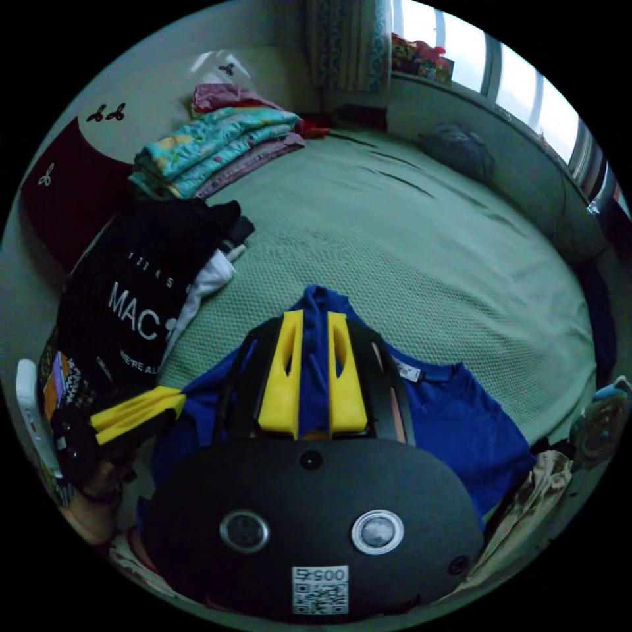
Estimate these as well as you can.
**Question:** Depth estimate for the surface at (316, 363), please.
**Answer:** The camera depth at the surface at (316, 363) is 20.1 centimetres.

**Question:** Estimate depth: the surface at (353, 284).
**Answer:** The surface at (353, 284) lies at roughly 26.0 centimetres from the camera.

**Question:** Give me the range from the camera to the surface at (182, 232).
**Answer:** The surface at (182, 232) has a depth from the camera of 18.2 centimetres.

**Question:** Which one is closer up, the surface at (313, 218) or the surface at (439, 367)?
**Answer:** Between the surface at (313, 218) and the surface at (439, 367), the one closer to the camera is the surface at (439, 367).

**Question:** What's the distance from my viewpoint to the surface at (295, 469)?
**Answer:** Looking through the camera, the surface at (295, 469) is about 4.2 centimetres away.

**Question:** How much distance separates the camera from the surface at (316, 343)?
**Answer:** The camera is separated from the surface at (316, 343) by 21.3 centimetres.

